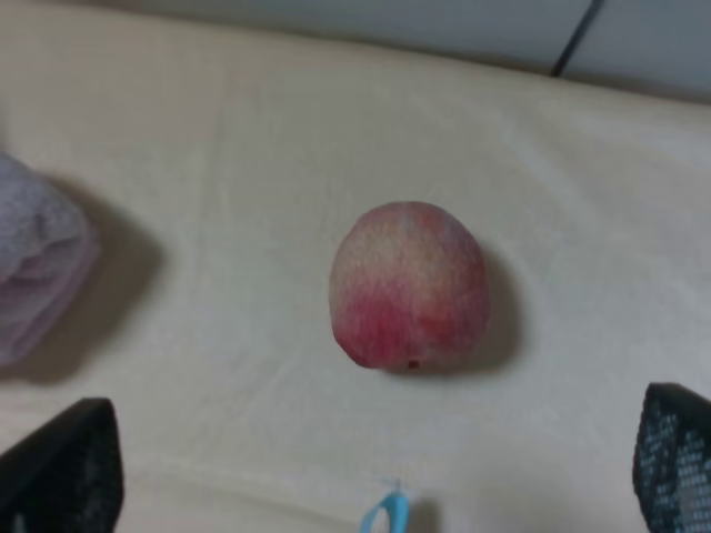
1. camera to the spot at pixel (20, 482) distance pls
Answer in inches. Roughly is fine. Tell me briefly.
That's 3 inches.
2. How far does the spot at pixel (494, 334) lie from the point of view of this shot? Answer in inches. Roughly is fine. Tell me briefly.
About 12 inches.
3. Guess how far the spot at pixel (603, 160) is from the lens. Answer in inches. Roughly is fine. Tell me briefly.
It's about 13 inches away.
